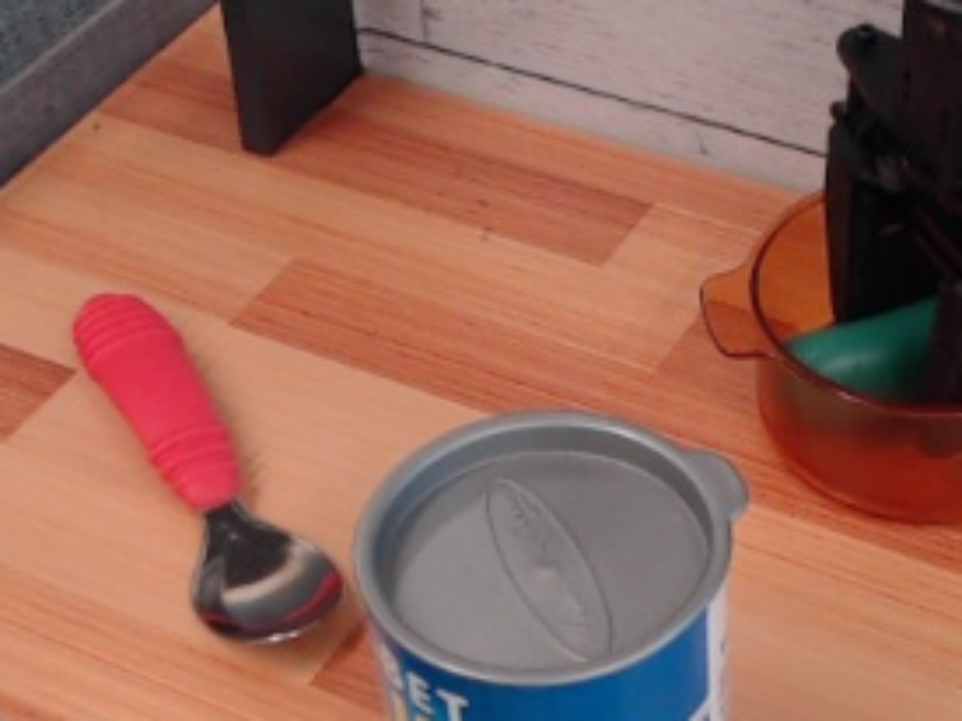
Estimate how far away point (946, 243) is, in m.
0.46
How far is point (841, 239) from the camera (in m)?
0.49
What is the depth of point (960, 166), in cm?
43.5
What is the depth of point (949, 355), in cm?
45.2
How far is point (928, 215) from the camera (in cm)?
46.5
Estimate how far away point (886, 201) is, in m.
0.48
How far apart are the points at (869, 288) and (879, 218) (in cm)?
2.0
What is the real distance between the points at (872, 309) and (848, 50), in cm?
6.2
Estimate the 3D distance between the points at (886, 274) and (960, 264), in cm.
4.3
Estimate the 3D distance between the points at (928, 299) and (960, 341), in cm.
6.7
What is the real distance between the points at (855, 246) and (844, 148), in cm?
2.4
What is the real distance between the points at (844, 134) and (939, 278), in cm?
4.7
